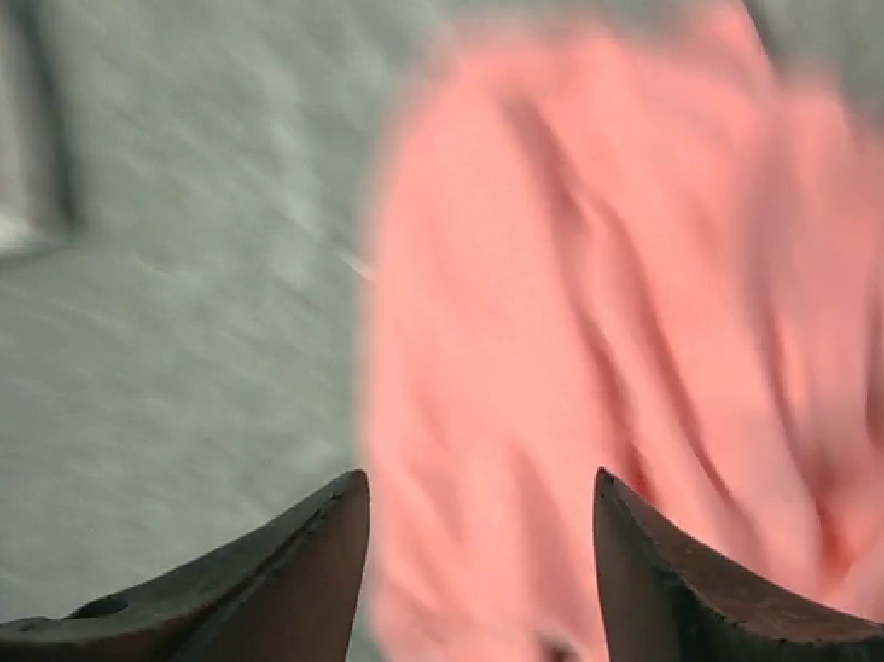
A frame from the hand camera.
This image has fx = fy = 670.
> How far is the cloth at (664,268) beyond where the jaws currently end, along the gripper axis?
12.4 cm
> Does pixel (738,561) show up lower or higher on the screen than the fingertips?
lower
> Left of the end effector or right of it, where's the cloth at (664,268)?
right
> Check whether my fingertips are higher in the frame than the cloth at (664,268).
no
